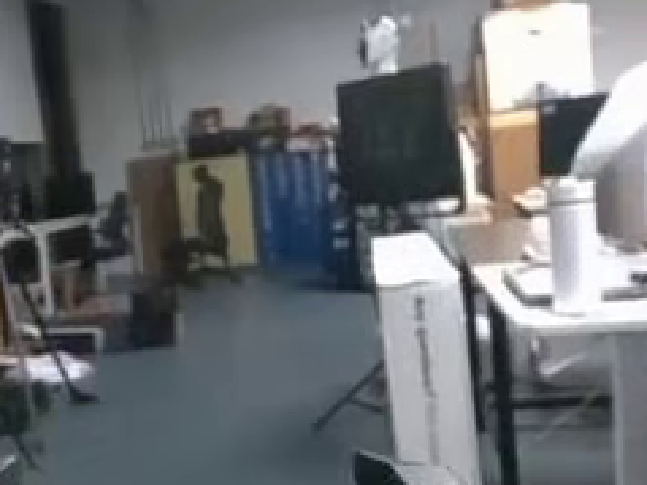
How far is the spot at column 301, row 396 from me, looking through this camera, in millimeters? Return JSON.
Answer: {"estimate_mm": 4055}
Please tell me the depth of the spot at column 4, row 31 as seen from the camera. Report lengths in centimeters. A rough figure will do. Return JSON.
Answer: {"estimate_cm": 811}
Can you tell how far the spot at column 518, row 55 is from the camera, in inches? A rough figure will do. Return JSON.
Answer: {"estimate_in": 307}
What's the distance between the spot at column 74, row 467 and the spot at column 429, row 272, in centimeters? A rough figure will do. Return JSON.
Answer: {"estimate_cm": 235}
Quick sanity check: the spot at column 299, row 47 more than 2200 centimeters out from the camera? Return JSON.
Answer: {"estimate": false}
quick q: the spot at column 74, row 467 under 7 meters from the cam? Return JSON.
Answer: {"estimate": true}
